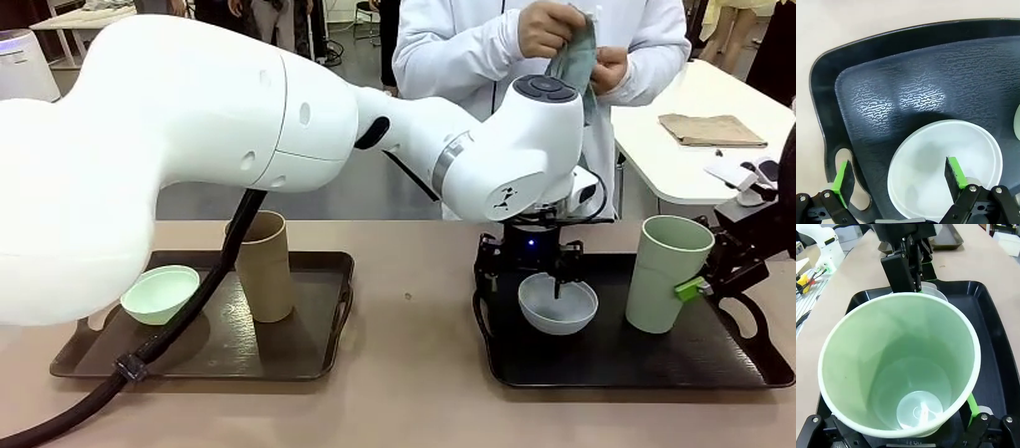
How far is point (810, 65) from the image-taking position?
0.172 m

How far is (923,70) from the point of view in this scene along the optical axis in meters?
0.182

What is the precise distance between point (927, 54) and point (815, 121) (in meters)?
0.151

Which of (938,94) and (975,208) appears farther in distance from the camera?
(938,94)

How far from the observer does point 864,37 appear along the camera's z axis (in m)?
0.174

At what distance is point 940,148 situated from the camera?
17.2cm

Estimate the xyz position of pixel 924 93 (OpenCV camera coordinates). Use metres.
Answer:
(0.018, -0.020, 0.185)

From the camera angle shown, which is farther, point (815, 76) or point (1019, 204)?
point (1019, 204)

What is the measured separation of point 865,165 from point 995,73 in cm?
19.5

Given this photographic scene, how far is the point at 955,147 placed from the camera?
171mm

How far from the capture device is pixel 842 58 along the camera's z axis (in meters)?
0.157

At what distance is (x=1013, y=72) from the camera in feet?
0.632

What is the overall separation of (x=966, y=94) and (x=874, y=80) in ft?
0.348

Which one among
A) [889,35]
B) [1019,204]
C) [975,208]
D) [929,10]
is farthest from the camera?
[1019,204]

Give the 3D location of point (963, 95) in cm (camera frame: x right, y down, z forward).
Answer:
(6.4, -1.9, 19.0)

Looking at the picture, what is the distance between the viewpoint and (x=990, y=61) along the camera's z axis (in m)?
0.187

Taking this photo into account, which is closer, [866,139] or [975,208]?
[975,208]

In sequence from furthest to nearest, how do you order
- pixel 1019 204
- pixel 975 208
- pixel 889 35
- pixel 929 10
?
pixel 1019 204
pixel 929 10
pixel 889 35
pixel 975 208

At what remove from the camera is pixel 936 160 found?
17.6 centimetres

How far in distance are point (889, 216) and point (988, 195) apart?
16.6 cm

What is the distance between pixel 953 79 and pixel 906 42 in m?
0.067

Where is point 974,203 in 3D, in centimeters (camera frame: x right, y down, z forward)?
(4.0, 5.5, 8.6)

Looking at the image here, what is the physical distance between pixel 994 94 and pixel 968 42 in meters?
0.072
